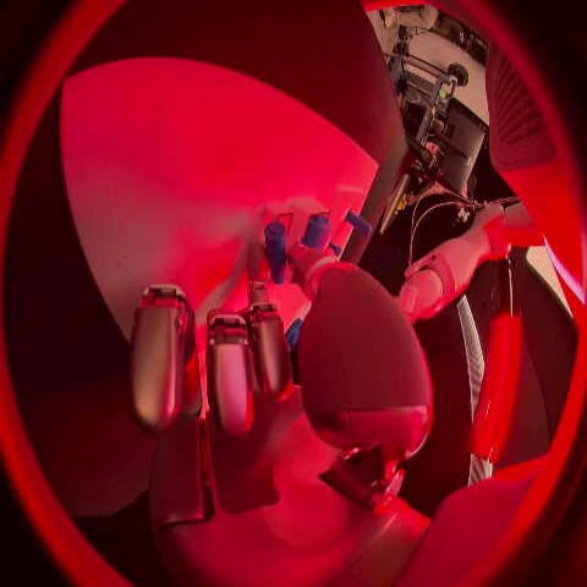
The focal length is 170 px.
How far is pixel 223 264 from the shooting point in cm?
11.3

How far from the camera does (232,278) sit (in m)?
0.128

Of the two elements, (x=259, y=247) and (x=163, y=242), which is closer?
(x=163, y=242)

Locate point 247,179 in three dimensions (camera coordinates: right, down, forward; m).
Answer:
(-0.026, -0.057, 0.091)

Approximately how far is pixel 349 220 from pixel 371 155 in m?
0.100

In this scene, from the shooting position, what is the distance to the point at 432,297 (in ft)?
0.941

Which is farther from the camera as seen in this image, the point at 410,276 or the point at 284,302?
the point at 410,276

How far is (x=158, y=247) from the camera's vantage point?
0.069 meters

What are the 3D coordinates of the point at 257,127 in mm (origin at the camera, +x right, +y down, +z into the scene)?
(-18, -77, 76)

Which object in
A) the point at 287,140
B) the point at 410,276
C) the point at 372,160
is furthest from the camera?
the point at 410,276

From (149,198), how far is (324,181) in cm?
15.4

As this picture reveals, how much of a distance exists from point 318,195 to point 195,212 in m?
0.125

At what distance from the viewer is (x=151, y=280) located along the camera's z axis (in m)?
0.073

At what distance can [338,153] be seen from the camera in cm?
14.6

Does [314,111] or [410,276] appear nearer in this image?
[314,111]

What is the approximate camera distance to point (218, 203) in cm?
8.5

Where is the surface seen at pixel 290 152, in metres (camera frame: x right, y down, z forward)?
(0.001, -0.082, 0.103)

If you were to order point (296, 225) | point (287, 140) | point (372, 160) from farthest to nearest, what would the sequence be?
point (372, 160), point (296, 225), point (287, 140)

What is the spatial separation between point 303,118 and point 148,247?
120 mm

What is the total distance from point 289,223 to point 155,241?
9.4cm

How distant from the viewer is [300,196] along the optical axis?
0.138m

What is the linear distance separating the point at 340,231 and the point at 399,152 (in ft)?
1.115

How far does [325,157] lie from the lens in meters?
0.135
